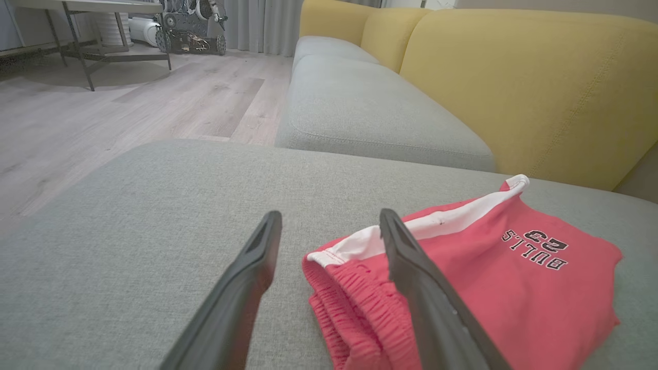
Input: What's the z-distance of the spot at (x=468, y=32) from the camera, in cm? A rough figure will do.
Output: 87 cm
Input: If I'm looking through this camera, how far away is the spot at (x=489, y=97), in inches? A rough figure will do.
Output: 29 in
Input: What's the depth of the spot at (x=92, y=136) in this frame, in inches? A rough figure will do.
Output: 41 in
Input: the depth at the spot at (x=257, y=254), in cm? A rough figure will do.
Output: 8 cm
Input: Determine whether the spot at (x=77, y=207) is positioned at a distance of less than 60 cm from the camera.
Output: Yep
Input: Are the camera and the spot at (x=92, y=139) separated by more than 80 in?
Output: Nope
